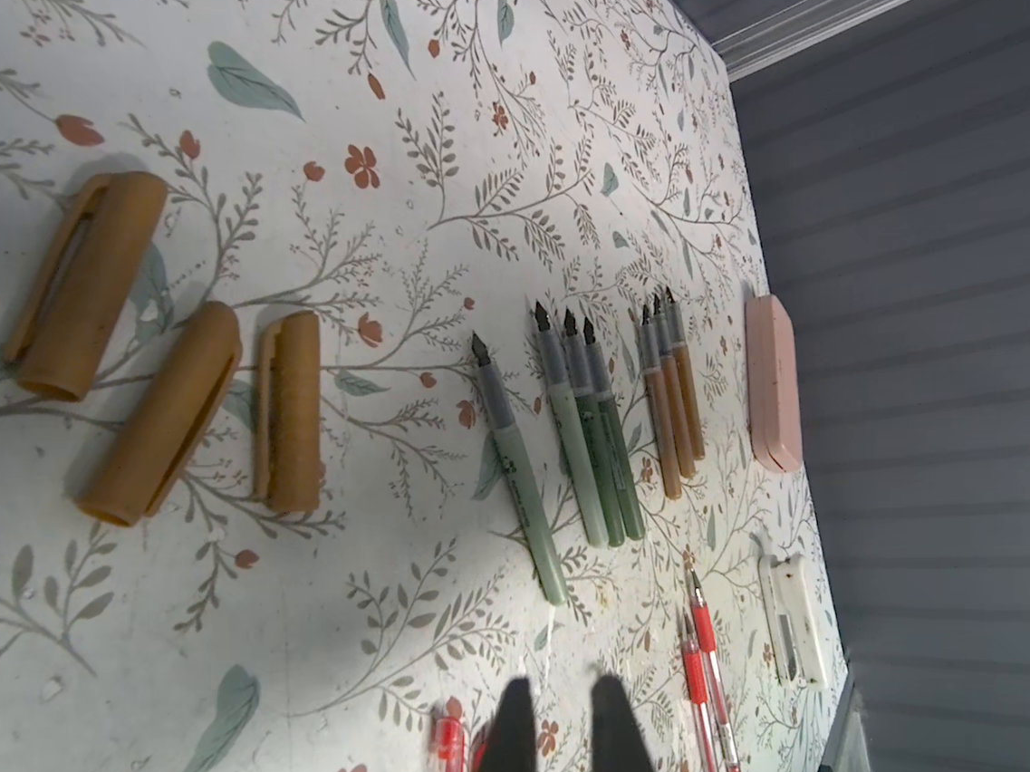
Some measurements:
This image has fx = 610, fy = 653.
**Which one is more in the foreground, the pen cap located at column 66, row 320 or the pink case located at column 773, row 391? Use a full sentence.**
Of the pen cap located at column 66, row 320 and the pink case located at column 773, row 391, the shallower in depth is the pen cap.

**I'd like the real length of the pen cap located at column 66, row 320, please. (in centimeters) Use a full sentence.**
Physically, the pen cap located at column 66, row 320 is about 5.5 cm in length.

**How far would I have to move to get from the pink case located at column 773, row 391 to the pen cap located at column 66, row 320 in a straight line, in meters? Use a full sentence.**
The pink case located at column 773, row 391 and the pen cap located at column 66, row 320 sit about 0.540 m from each other.

